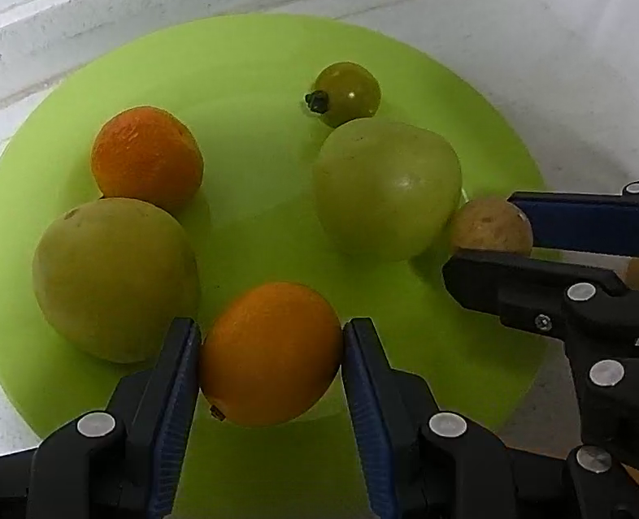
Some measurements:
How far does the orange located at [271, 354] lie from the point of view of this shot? 0.108 metres
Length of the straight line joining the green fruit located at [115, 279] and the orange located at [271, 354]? 0.048 metres
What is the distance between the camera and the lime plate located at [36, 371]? 0.135 metres
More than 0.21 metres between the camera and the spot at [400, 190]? no
